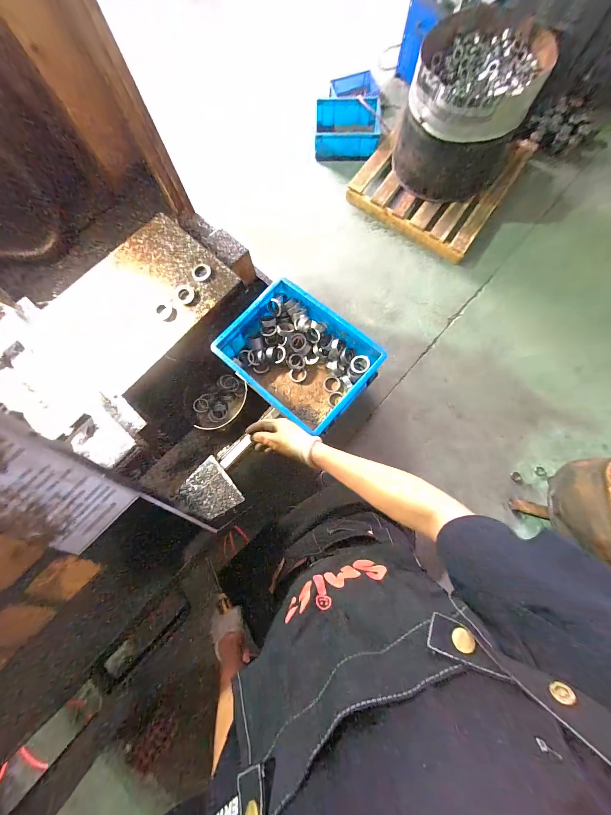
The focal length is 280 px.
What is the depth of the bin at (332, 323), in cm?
73.1
